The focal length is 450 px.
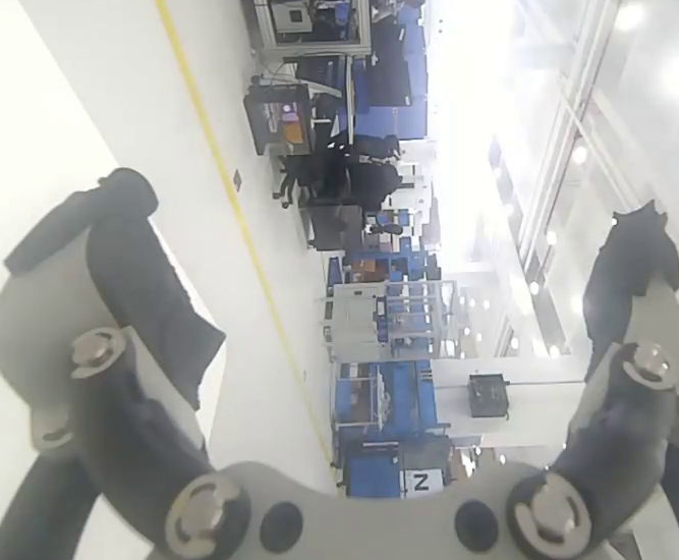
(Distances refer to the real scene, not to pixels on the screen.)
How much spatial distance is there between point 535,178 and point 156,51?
561.1 cm

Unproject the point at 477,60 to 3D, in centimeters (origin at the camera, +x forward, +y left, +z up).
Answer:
(541.7, -185.0, 293.4)

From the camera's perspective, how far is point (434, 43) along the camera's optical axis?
5.27 m

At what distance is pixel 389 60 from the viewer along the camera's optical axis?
3.61 m

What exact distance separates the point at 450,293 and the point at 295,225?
2.90 m

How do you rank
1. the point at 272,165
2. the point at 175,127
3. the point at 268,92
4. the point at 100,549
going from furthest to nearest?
the point at 272,165 → the point at 268,92 → the point at 175,127 → the point at 100,549

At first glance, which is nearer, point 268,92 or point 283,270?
point 268,92

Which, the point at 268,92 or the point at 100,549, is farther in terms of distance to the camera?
the point at 268,92

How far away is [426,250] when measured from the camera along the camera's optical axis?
6.06m

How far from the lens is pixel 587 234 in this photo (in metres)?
5.79

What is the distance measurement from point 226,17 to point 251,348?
2.17 metres

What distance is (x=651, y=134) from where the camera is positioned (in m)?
4.33

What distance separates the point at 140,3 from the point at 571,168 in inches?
221.89

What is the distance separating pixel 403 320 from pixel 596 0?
4.45 m

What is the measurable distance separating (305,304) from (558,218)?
13.114ft

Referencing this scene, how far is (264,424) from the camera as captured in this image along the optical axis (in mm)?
3529

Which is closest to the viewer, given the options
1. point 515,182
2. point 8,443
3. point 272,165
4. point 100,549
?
point 8,443

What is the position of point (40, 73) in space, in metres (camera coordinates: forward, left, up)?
(0.458, 0.293, 0.210)

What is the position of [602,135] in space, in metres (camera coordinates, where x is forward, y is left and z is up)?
(4.905, -3.183, 1.752)

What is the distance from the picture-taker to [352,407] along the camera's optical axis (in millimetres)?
6269

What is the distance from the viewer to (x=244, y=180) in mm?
3066

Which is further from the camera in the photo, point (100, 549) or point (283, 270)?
point (283, 270)

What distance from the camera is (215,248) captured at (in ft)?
8.77
